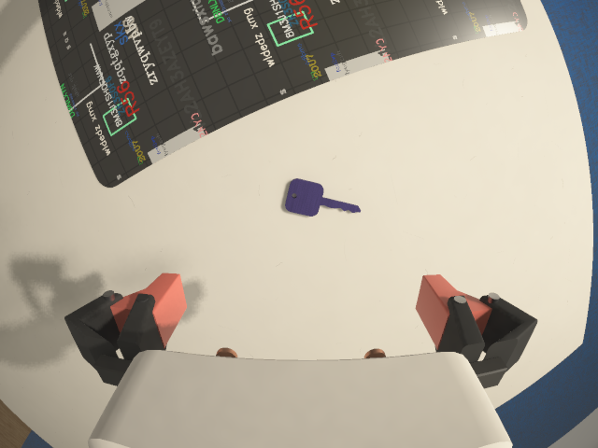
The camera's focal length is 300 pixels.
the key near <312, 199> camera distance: 0.236 m
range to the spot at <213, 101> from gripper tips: 0.169 m
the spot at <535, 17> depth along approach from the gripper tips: 0.148 m
